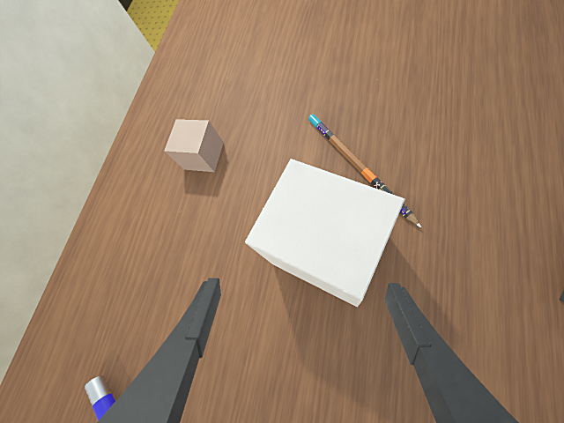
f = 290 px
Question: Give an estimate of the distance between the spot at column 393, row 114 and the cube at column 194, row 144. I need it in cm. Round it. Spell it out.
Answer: Nineteen centimetres

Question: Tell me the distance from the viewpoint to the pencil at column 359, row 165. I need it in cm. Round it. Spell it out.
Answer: Twenty-six centimetres

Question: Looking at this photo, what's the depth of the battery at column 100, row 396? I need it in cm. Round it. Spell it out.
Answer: Twenty-three centimetres

